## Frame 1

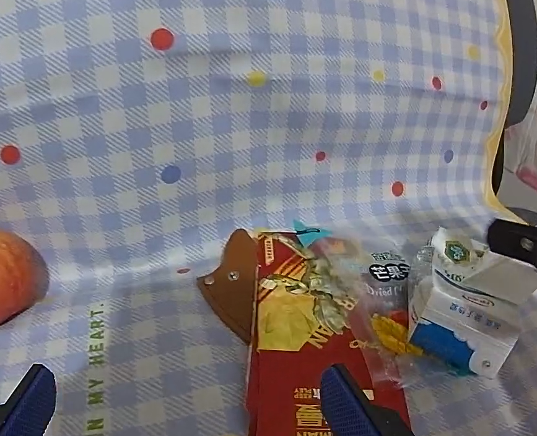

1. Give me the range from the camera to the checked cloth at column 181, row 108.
250mm or so.
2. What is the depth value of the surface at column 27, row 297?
Estimated at 235mm.
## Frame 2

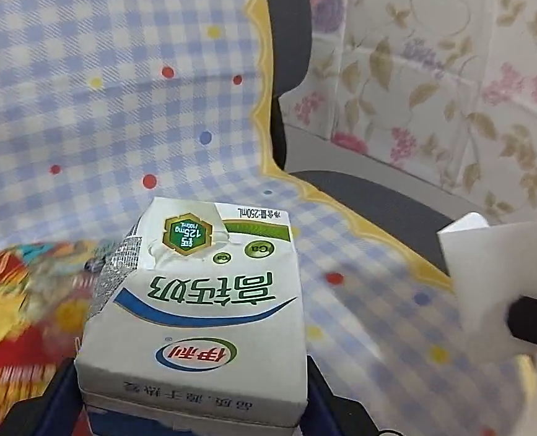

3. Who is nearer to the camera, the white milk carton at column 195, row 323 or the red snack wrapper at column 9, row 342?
It looks like the white milk carton is nearer.
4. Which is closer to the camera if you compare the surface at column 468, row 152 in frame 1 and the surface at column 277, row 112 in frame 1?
The surface at column 277, row 112 in frame 1 is nearer.
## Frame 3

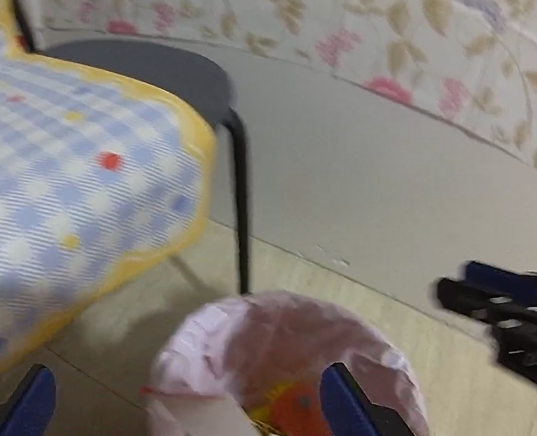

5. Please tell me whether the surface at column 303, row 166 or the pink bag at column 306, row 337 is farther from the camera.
The more distant is the surface at column 303, row 166.
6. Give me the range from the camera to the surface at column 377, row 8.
Roughly 485mm.
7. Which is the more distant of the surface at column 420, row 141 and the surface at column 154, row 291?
It's the surface at column 154, row 291.
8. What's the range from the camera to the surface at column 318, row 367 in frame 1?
Roughly 189mm.
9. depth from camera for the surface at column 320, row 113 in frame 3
Around 625mm.
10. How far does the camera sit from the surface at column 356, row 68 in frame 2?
About 607mm from the camera.
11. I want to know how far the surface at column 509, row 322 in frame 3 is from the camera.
I'd say 142mm.
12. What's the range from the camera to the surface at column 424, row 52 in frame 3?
Roughly 497mm from the viewpoint.
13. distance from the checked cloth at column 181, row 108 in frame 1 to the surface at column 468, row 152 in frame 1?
Roughly 316mm in a straight line.
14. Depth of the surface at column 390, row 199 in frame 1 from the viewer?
The depth is 372mm.
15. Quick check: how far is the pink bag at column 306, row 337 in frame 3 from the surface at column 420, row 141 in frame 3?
It comes to 365mm.
